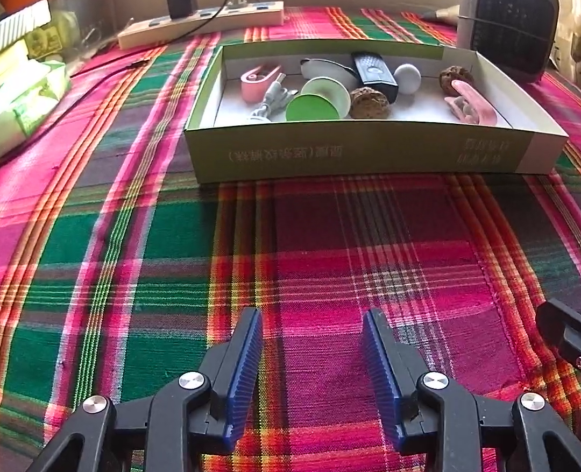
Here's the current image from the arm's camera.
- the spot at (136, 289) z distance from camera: 14.1 cm.
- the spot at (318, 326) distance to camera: 12.7 cm.
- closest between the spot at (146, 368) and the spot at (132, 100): The spot at (146, 368).
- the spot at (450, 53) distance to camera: 24.7 cm.
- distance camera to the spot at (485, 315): 12.3 cm.
